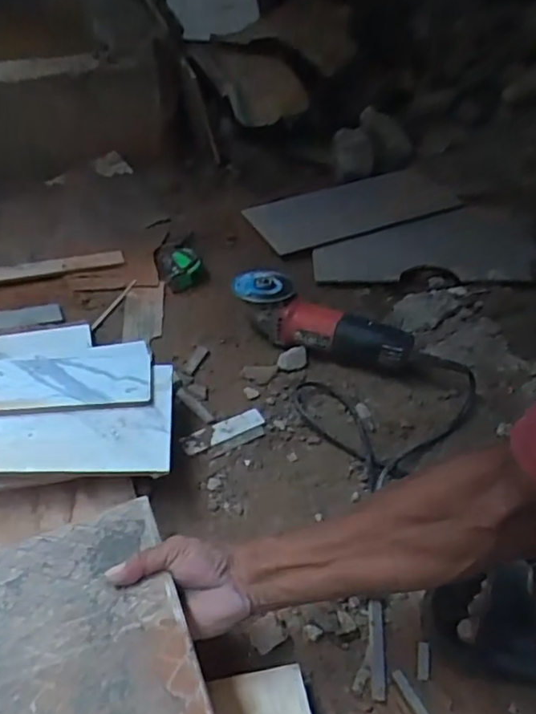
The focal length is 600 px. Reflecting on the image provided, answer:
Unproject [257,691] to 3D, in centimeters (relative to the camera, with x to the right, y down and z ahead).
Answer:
(-0.9, 28.3, 49.4)

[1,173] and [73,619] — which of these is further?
[1,173]

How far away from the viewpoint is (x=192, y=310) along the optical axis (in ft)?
3.050

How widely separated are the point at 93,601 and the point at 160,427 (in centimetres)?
22.5

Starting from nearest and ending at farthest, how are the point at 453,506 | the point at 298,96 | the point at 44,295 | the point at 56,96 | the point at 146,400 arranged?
the point at 453,506 → the point at 146,400 → the point at 44,295 → the point at 56,96 → the point at 298,96

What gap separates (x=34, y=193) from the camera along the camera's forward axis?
1.101 metres

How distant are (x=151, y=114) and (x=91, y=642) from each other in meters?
0.973

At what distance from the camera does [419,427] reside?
762 millimetres

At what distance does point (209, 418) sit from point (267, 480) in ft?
0.383

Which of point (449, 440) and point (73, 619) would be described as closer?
point (73, 619)

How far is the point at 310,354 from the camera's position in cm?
85.5

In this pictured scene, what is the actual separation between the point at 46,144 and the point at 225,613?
35.94 inches

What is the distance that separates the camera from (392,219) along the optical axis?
1133mm

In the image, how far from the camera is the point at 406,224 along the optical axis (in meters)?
1.133

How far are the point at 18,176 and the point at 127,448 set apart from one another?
0.678m

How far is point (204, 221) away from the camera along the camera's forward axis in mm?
1174

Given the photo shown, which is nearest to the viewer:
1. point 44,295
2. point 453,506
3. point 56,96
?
point 453,506

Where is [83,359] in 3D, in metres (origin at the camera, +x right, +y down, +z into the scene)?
(-0.223, 0.003, 0.720)

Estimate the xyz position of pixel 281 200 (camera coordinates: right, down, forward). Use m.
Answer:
(0.026, -0.302, 1.168)

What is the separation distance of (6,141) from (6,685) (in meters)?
0.915

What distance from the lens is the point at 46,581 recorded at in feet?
1.637

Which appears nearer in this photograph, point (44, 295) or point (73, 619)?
point (73, 619)

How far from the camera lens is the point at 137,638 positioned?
1.386 ft
